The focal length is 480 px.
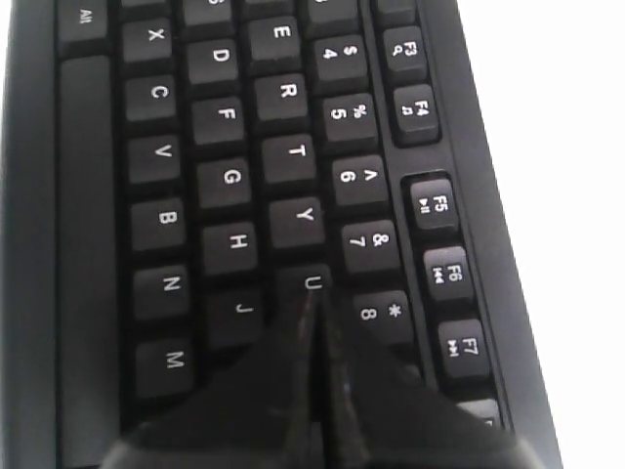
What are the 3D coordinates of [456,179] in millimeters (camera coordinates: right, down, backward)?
(41, -10, -137)

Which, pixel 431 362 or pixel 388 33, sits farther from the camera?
pixel 388 33

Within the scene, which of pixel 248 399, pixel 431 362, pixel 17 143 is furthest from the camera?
pixel 17 143

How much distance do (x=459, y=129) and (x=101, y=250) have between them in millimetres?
107

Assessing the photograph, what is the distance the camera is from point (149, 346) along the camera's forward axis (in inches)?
4.98

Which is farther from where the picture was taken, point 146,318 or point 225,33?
point 225,33

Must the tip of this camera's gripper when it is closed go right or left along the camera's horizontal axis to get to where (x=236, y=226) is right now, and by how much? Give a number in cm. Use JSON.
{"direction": "left", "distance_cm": 2.2}

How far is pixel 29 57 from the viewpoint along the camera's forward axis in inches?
5.95

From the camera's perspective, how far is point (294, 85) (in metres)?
0.14

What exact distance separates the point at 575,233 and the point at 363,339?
0.09 meters

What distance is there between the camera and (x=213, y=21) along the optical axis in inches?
5.83

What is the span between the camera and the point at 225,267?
0.13m

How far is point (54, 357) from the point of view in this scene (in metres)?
0.13

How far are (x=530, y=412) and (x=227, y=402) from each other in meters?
0.09

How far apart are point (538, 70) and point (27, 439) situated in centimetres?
18.5

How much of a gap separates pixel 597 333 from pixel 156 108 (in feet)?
0.47

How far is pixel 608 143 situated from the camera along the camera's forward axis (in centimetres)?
15.4

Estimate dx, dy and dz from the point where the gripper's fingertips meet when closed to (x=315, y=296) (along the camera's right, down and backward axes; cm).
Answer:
(-0.1, -1.5, 1.0)

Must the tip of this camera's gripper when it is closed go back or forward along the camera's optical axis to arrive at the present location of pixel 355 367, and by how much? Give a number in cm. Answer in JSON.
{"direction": "back", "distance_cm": 4.2}

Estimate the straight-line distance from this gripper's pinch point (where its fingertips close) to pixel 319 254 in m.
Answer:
0.03

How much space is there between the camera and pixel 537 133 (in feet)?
0.51

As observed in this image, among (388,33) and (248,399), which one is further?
(388,33)

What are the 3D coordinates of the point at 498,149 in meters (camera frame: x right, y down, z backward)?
(0.059, -0.021, -0.154)

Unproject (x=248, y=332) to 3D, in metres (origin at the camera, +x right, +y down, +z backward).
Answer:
(-0.017, 0.031, -0.127)

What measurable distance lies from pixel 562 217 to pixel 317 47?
9.1 cm

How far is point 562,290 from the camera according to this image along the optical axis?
0.473 ft

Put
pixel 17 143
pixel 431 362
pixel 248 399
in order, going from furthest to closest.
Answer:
pixel 17 143 > pixel 431 362 > pixel 248 399
